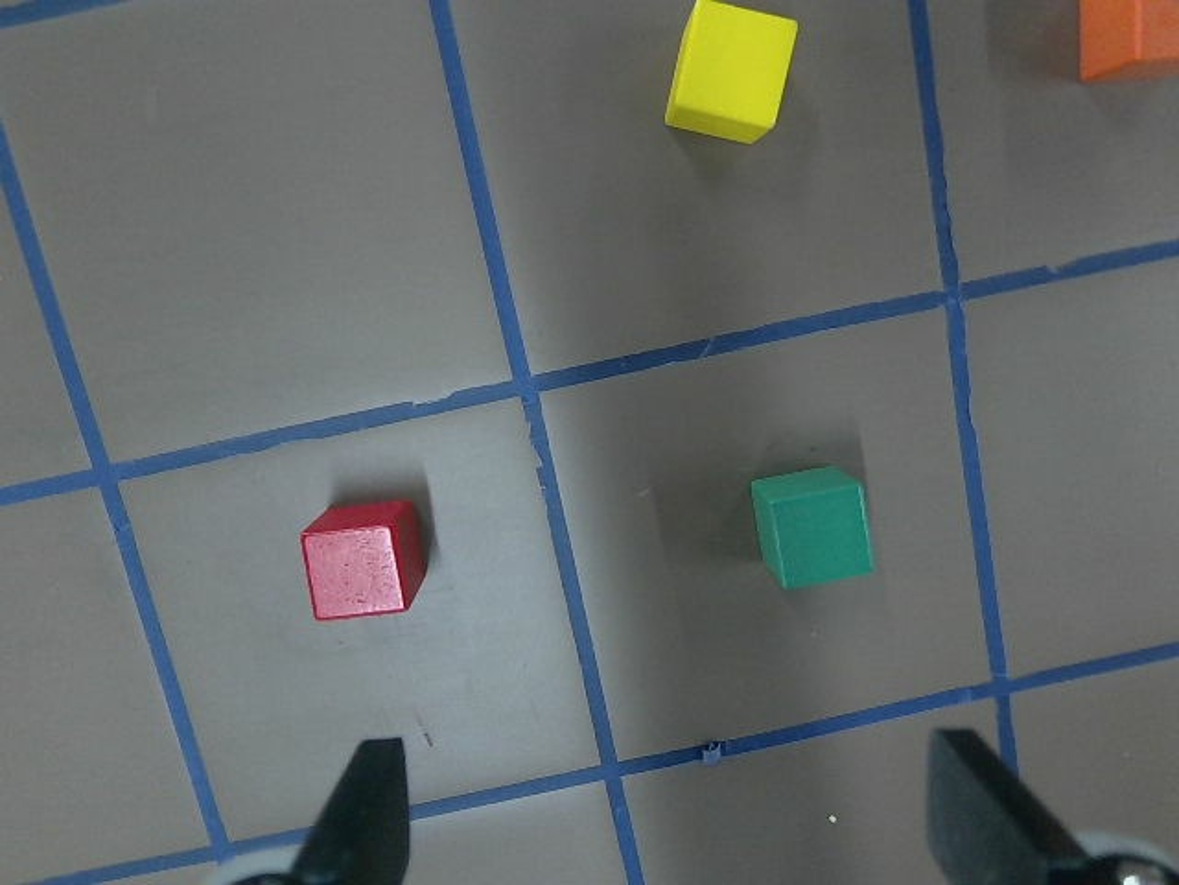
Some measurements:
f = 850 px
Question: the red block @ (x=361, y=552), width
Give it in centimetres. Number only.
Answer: 6.3

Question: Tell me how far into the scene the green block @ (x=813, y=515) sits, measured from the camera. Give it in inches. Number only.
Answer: 17.6

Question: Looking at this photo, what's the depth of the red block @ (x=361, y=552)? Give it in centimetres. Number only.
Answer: 44.1

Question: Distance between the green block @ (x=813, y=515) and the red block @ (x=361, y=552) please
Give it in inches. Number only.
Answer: 9.3

